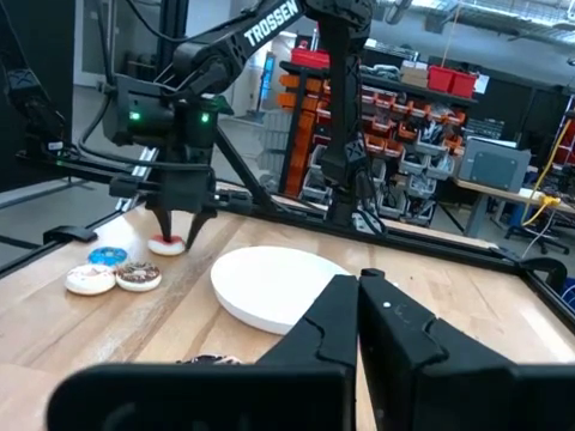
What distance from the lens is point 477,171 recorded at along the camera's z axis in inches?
82.93

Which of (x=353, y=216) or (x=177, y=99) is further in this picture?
(x=353, y=216)

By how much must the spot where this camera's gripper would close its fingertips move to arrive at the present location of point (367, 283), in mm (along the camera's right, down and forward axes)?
(0, -3, -15)

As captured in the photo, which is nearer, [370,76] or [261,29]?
[261,29]

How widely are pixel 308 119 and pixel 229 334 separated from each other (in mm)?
2166

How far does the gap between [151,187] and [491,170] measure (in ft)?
6.796

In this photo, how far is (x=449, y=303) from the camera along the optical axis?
0.546m

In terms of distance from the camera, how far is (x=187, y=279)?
19.28 inches

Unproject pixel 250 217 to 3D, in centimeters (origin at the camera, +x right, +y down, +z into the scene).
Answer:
(-6.7, 0.3, 74.2)

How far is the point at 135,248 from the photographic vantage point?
1.777ft

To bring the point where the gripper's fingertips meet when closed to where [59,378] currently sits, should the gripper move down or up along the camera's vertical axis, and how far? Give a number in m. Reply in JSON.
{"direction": "down", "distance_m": 0.109}

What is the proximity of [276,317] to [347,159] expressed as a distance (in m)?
0.352

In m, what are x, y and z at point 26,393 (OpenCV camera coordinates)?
(-0.190, 0.131, 0.297)

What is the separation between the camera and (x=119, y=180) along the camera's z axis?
49.7cm

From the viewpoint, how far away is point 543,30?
4.062 m

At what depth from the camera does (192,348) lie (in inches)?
14.56

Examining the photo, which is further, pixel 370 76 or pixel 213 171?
pixel 370 76

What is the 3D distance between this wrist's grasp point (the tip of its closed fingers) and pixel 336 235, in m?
0.624

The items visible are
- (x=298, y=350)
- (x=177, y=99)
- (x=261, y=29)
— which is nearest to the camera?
(x=298, y=350)

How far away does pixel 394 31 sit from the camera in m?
4.505

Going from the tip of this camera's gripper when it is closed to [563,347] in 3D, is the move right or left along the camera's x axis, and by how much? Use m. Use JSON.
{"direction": "right", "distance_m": 0.346}

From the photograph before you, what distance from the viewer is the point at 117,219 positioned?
24.46 inches

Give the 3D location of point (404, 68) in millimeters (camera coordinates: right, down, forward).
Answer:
(655, -821, 2120)

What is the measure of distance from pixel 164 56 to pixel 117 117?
309 millimetres

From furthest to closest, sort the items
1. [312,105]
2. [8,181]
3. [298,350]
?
[8,181] → [312,105] → [298,350]

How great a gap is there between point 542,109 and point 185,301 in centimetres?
431.8

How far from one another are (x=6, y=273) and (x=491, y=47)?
5.045 metres
